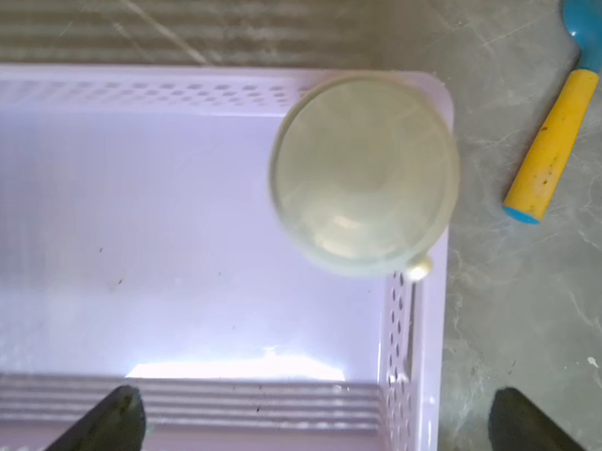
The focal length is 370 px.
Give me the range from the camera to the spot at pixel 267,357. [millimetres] 293 millimetres
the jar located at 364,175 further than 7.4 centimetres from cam yes
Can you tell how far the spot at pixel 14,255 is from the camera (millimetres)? 285 millimetres
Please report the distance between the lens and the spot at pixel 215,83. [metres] 0.185 metres
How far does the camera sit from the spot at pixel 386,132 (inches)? 4.7 inches
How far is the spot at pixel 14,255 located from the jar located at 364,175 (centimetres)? 28.8 centimetres
